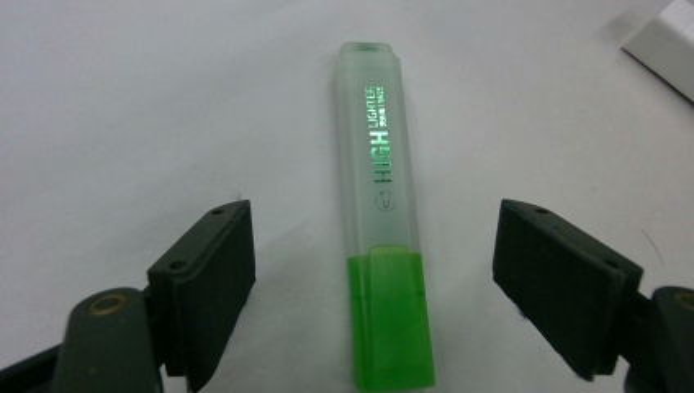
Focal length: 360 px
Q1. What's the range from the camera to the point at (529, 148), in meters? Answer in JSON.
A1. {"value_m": 0.145}

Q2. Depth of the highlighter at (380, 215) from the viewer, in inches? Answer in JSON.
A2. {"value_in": 4.6}

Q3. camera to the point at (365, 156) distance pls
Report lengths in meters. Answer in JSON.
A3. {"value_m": 0.124}

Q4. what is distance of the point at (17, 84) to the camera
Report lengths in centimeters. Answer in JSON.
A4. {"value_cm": 12.8}

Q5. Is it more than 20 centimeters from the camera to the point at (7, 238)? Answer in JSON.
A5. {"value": false}

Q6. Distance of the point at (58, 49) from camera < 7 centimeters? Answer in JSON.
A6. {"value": false}

